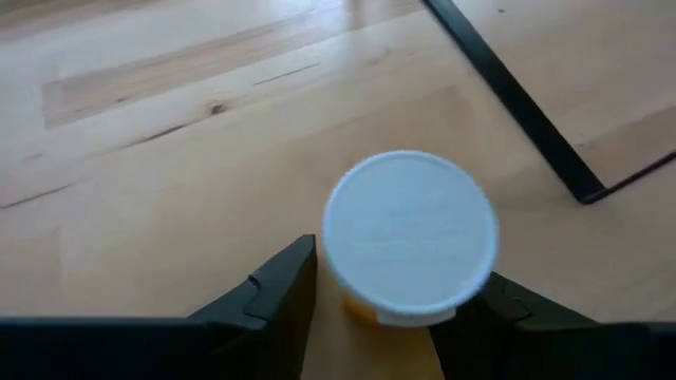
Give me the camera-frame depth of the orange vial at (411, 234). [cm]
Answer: 5 cm.
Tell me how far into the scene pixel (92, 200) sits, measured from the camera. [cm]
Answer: 12 cm.
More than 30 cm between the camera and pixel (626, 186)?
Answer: No.
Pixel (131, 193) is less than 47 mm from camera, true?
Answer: No.
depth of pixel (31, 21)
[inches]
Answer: 6 in.
